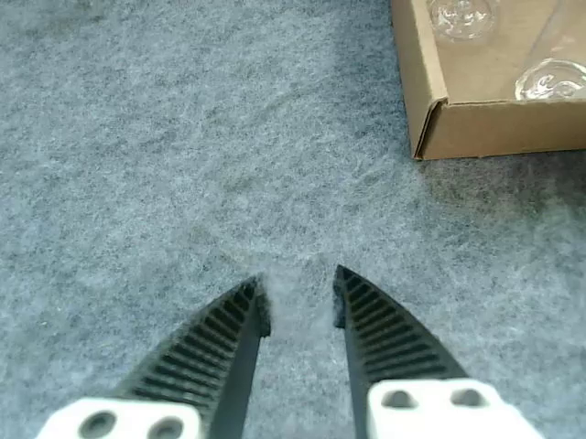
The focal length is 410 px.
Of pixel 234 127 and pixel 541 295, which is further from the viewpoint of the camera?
pixel 234 127

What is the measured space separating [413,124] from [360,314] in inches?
3.69

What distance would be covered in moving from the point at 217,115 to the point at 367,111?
71 mm

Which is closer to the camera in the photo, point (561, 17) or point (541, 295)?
point (541, 295)

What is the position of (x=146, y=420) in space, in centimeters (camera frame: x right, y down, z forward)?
(-2.5, 3.5, 7.2)

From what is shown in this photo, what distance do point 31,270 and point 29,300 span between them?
0.013 meters

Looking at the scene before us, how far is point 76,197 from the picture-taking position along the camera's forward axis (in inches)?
7.43

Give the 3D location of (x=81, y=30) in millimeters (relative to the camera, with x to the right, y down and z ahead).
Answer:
(-116, -103, 228)

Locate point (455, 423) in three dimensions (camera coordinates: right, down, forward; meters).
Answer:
(0.028, 0.035, 0.071)

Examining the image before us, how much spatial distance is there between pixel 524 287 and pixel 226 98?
15.2 centimetres

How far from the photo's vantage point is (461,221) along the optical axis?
0.545 feet

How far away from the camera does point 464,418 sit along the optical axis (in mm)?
71

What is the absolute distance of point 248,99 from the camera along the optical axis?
0.654 ft

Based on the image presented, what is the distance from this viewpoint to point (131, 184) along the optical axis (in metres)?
0.188

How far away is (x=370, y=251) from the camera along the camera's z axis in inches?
6.50

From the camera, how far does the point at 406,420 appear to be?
0.235 feet

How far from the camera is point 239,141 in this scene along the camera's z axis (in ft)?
0.626

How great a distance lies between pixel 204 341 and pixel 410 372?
48mm

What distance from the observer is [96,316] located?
0.167 metres

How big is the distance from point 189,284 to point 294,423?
66 mm

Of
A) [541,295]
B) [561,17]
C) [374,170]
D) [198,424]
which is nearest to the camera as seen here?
[198,424]

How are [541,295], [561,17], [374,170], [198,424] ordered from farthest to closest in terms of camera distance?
[561,17] → [374,170] → [541,295] → [198,424]

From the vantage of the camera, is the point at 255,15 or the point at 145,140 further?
the point at 255,15
